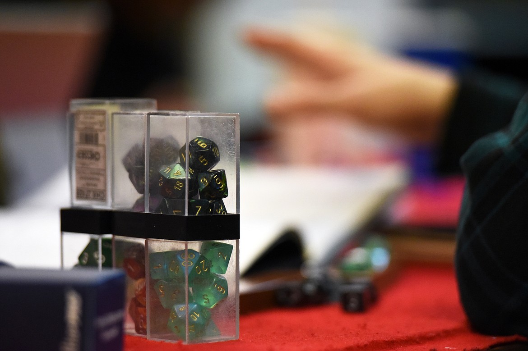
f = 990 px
Operator: More than 21 cm between the camera and the green die in lower case seen at (173,264)?
Robot: Yes
Operator: Tell me whether the spot at (278,239) is closer to the camera than the stacked dice case seen at (172,223).
Robot: No
Operator: Would you say the green translucent die seen at (193,320) lies more than 20 cm from where the camera is?
Robot: Yes
Operator: Estimate depth: the spot at (463,276). Answer in cm. Leave out the unit.
Robot: 47.8
Operator: The black die on table seen at (357,296) — depth in cm? Leave out the unit.
Robot: 54.5
